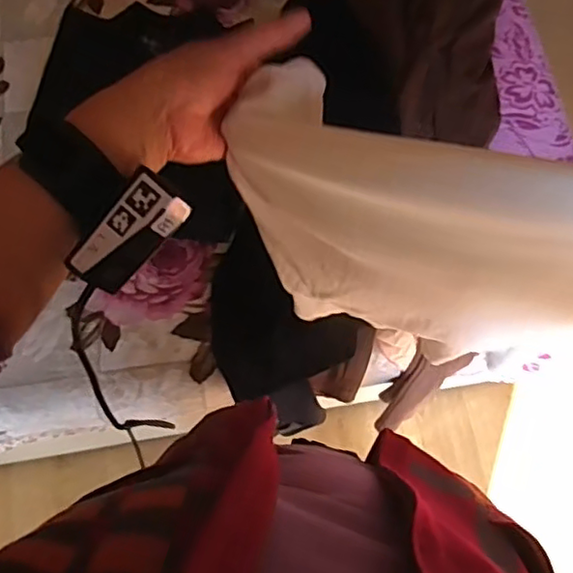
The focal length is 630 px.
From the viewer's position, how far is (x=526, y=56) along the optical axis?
103.2 centimetres

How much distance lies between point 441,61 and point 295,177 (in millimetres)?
687

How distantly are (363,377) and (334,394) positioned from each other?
5.2cm

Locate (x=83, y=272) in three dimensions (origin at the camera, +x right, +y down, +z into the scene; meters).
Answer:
(-0.108, -0.007, 0.334)

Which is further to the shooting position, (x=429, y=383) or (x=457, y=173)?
(x=429, y=383)

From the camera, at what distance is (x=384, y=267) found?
1.457ft

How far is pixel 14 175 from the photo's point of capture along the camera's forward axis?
1.113 feet

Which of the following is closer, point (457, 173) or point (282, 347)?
point (457, 173)

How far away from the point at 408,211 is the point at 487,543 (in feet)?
0.671

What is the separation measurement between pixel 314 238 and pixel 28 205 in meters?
0.189

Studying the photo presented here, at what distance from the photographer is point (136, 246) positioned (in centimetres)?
33.7

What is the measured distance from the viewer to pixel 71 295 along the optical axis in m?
0.913

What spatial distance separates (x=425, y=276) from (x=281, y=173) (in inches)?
4.83

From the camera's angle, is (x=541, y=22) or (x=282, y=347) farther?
(x=541, y=22)

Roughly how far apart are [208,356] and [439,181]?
56.5cm

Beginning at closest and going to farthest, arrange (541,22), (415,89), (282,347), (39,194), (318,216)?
(39,194)
(318,216)
(282,347)
(415,89)
(541,22)

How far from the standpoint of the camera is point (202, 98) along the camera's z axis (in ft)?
1.205

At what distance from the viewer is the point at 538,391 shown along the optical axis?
53.47 inches

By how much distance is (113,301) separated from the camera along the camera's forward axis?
0.899 meters

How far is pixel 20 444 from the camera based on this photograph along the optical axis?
1.017 meters

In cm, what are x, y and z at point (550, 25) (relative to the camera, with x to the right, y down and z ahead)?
(79.1, -78.1, 186.4)

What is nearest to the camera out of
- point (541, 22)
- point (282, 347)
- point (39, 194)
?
point (39, 194)

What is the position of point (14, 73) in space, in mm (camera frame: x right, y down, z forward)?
(-452, -355, 1044)
